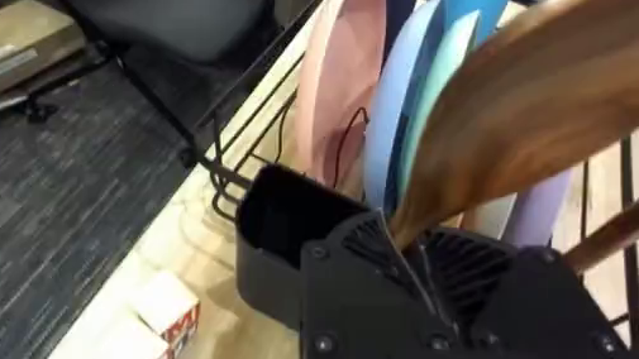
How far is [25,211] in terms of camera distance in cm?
120.6

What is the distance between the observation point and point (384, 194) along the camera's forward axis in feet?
1.03

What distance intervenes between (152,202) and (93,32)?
484 mm

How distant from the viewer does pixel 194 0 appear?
1.24 meters

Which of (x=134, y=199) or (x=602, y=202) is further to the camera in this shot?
(x=134, y=199)

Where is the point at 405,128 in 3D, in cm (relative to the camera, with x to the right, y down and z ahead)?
(5.6, -3.3, 30.5)

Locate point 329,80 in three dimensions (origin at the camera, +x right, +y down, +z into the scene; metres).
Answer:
(0.008, -0.081, 0.379)

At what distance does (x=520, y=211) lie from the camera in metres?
0.30

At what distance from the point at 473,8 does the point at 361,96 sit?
140 mm

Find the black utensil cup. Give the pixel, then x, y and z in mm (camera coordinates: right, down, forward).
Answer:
(284, 228), at (-21, 29, 276)

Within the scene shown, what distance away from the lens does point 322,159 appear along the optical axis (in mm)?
392

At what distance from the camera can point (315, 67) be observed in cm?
29.0

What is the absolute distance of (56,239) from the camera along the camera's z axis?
1.18 meters

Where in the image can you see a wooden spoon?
(535, 105)

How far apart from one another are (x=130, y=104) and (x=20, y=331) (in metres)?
0.79

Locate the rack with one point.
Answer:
(238, 162)

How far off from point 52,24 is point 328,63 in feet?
4.88

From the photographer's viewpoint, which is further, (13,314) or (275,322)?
(13,314)

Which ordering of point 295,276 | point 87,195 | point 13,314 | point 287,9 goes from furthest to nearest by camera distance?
point 287,9 → point 87,195 → point 13,314 → point 295,276

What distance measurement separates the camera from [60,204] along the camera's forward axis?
4.088ft
